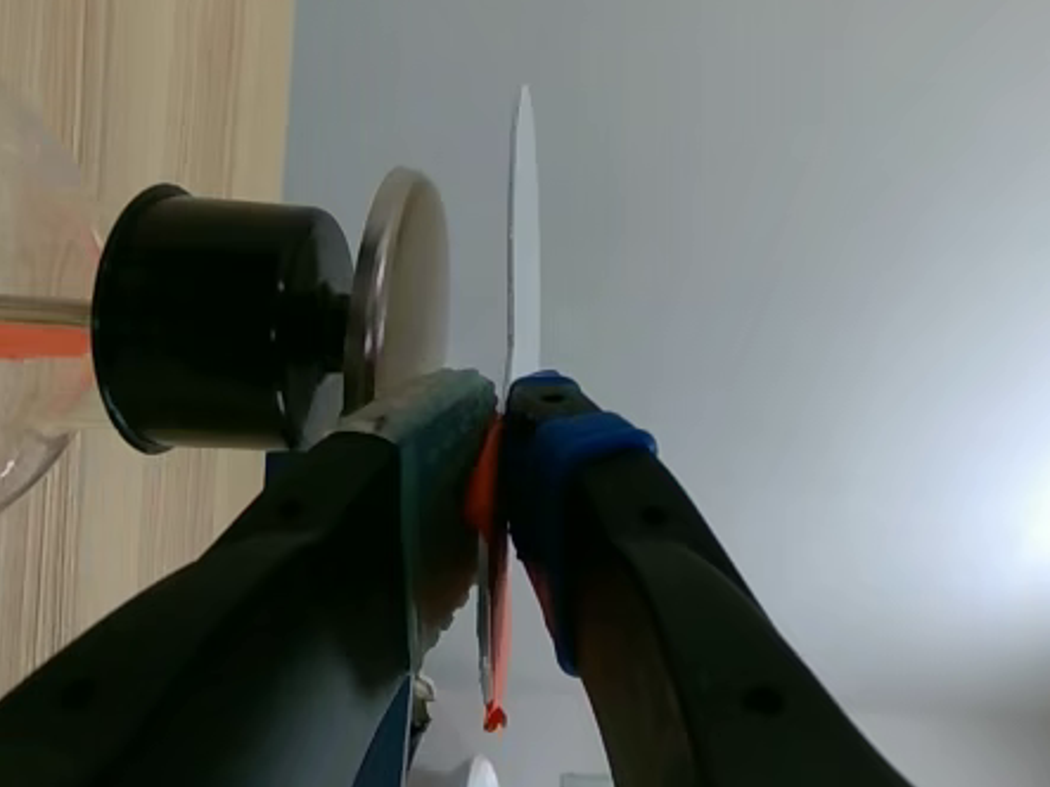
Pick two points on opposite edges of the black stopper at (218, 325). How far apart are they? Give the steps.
Actual size ≈ 3.5 cm
Opposite edges: (208, 447), (230, 202)
Size in the image = √((230 - 208)² + (447 - 202)²) = 246 px
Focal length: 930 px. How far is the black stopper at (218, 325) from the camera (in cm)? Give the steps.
Distance from the camera = focal length · actual size / size in the image = 930 · 3.5 / 246 = 13.2 cm
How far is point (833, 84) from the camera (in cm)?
100.2
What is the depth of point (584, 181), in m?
1.11
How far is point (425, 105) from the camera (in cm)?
102.6
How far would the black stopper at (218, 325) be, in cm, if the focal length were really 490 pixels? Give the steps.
Distance from the camera = focal length · actual size / size in the image = 490 · 3.5 / 246 = 7.0 cm
